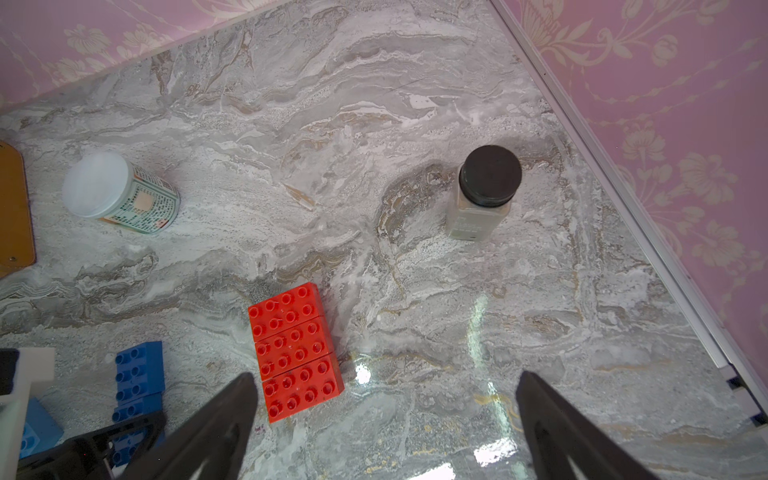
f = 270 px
[request] A bar sliding in from the left side of the image would reach which one last, the red block located at <300, 389> or the black-lidded jar?
[reply] the black-lidded jar
[request] In a Cartesian frame with y pointing up over the image, would subtracting the y of the black-lidded jar from the y of the red block located at <300, 389> give a negative or positive number?
[reply] negative
[request] Does moving the black-lidded jar leftward, as the camera sees it, eat into the gap between it and the red block located at <300, 389>?
[reply] yes
